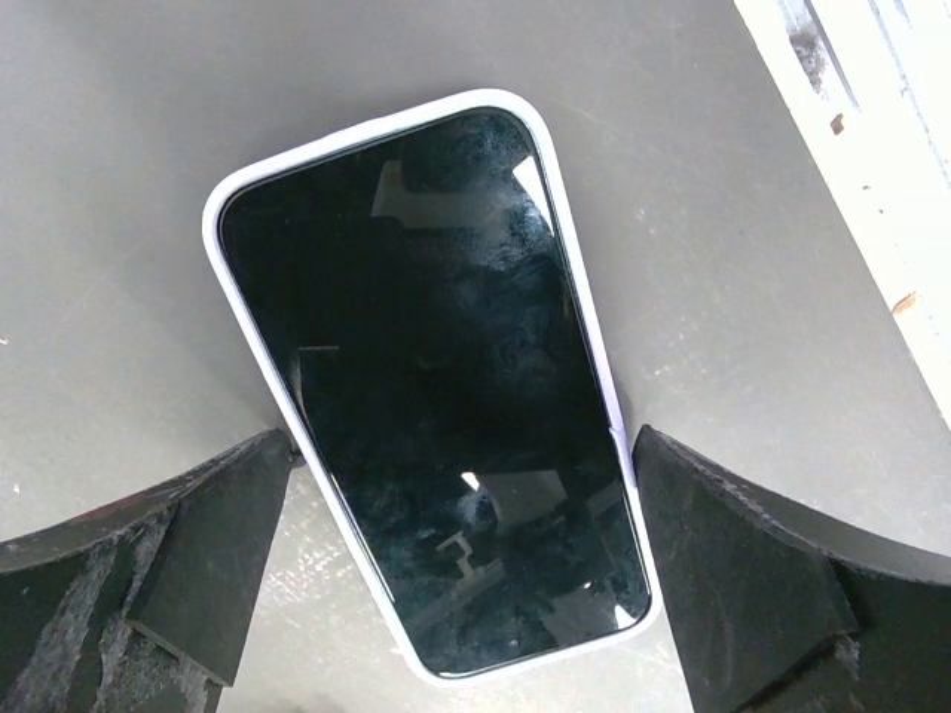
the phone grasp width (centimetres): 8
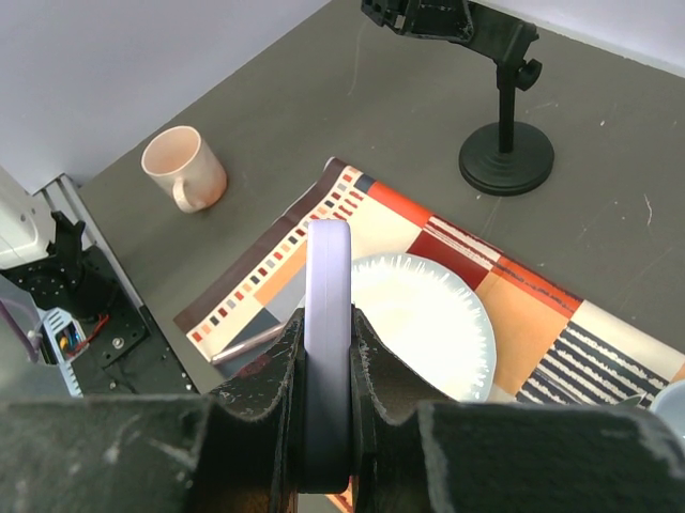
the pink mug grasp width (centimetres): 8
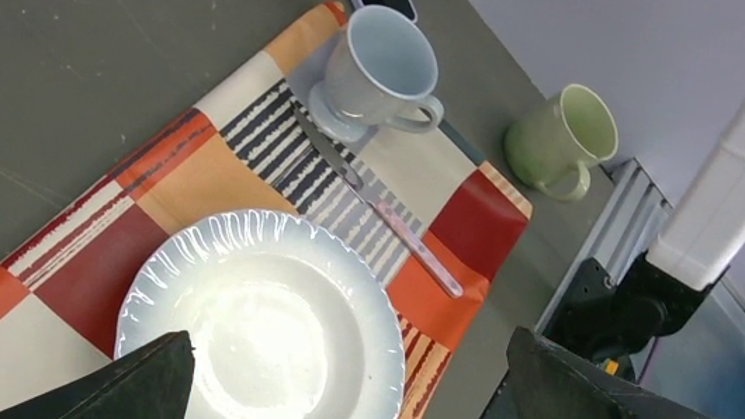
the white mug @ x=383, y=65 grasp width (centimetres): 9
